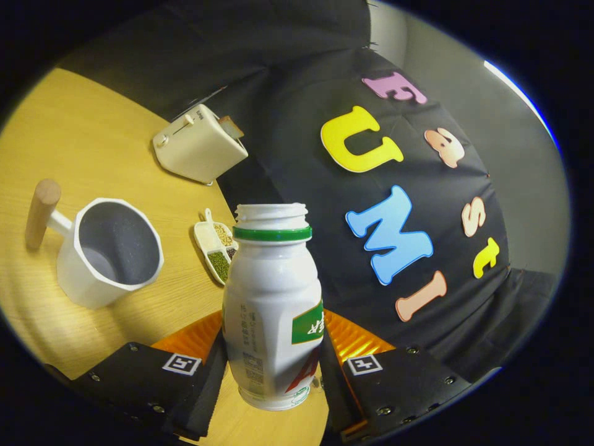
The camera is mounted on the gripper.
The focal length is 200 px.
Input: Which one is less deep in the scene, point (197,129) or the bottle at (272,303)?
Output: The bottle at (272,303) is closest.
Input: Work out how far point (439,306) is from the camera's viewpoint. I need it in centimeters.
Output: It's 69.2 cm away.
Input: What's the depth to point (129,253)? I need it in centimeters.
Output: Its depth is about 12.4 cm.
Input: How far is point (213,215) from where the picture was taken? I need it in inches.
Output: Around 18.5 in.
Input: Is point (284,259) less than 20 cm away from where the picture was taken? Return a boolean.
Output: true
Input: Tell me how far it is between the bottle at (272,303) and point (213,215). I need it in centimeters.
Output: Roughly 44.0 cm.
